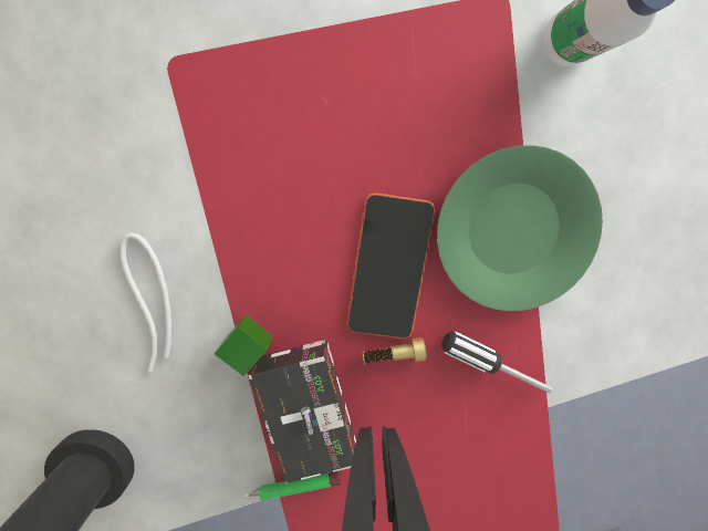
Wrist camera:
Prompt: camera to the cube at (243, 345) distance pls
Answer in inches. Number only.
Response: 16.6

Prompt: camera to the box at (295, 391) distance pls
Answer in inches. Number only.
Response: 16.8

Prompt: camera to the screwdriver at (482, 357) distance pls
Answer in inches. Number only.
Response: 17.6

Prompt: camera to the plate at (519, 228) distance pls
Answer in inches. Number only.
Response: 17.2

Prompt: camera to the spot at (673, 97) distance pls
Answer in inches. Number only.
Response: 16.5

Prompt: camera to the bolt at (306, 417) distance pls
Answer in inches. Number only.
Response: 16.7

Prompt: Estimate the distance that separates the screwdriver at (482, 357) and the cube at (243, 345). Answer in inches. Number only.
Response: 9.7

